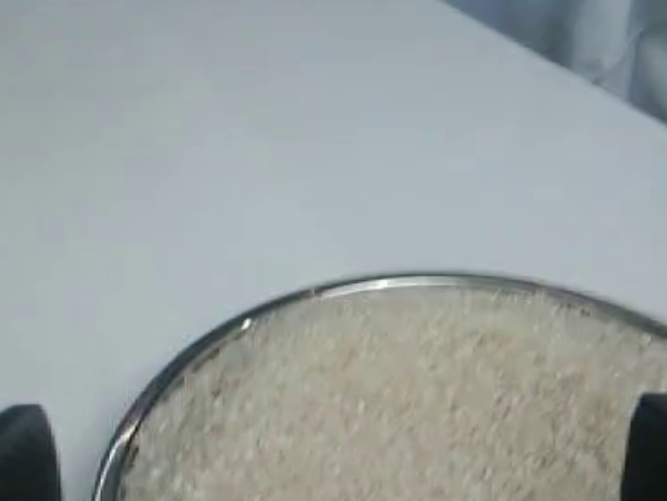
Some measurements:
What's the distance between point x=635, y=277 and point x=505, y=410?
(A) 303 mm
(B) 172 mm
B
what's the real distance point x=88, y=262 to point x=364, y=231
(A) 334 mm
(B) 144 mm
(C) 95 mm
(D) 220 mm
B
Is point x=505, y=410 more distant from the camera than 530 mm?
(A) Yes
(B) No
B
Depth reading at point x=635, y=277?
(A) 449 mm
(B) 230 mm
A
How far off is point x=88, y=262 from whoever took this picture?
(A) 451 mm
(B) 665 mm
A
